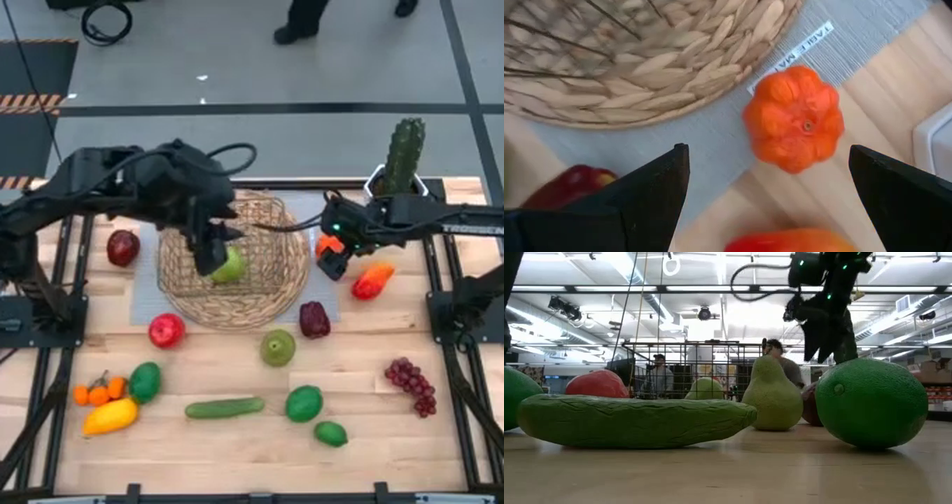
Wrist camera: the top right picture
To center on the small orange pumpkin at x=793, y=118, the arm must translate right.
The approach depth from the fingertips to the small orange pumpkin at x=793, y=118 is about 2.7 inches.
